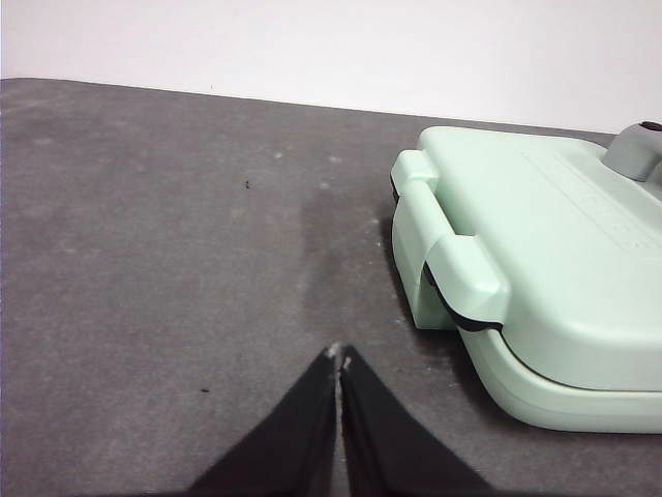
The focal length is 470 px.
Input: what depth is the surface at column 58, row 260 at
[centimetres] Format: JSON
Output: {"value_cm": 32.0}
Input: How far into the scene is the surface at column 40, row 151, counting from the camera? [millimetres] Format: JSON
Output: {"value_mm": 452}
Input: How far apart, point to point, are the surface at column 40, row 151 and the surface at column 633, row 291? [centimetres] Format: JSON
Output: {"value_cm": 49.5}
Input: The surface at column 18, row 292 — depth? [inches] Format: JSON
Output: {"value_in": 11.4}
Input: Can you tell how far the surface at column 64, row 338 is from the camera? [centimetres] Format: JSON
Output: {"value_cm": 26.5}
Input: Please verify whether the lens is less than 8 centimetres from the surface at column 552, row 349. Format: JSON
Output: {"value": false}
